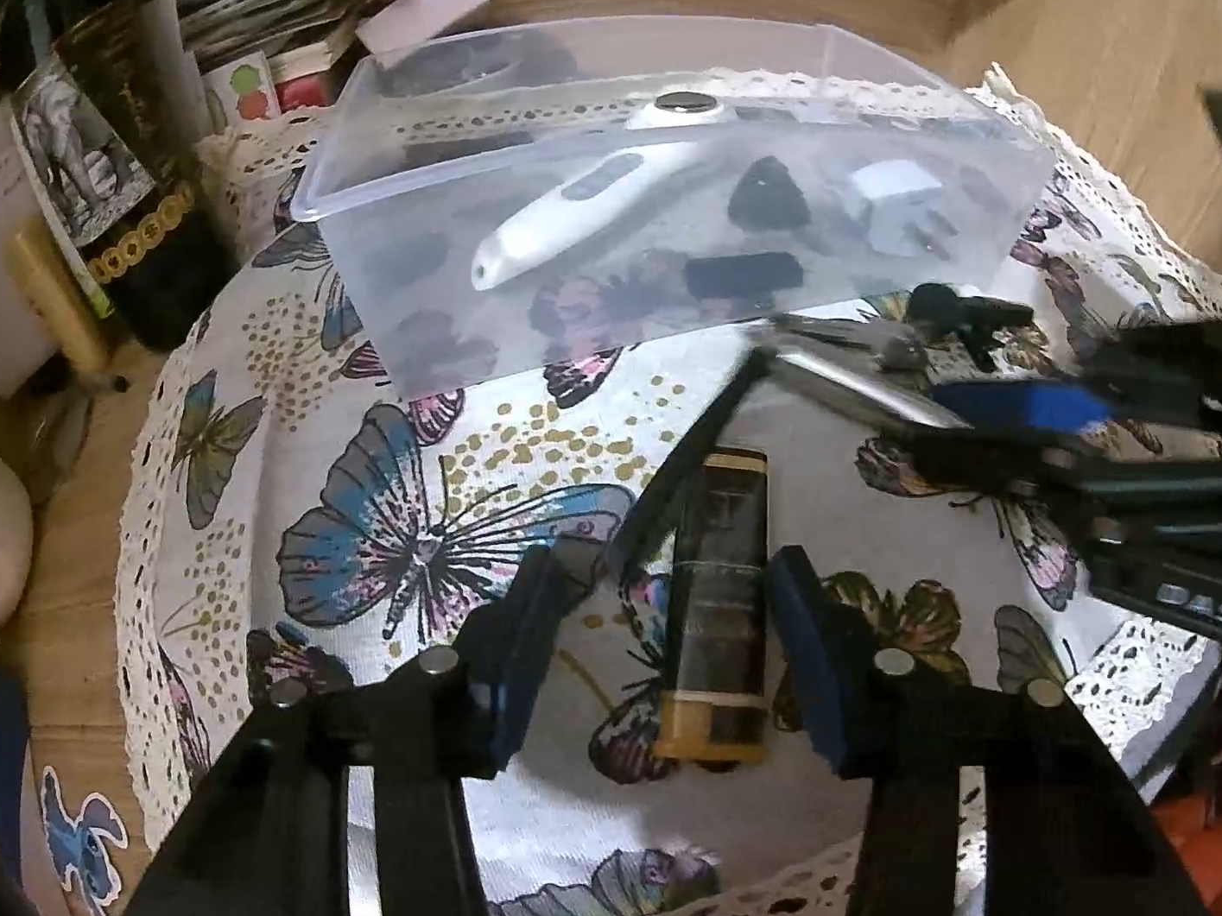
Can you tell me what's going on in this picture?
A dark gripper is positioned around a dark tube with gold-coloured ends on a patterned cloth, with a clear plastic box of small items behind it and other dark tools to the right.
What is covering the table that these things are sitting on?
A white butterfly-print cloth with lacy edges
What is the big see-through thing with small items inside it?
A clear plastic storage box
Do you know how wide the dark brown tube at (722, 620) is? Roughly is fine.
2 centimetres
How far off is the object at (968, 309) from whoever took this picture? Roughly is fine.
17 centimetres
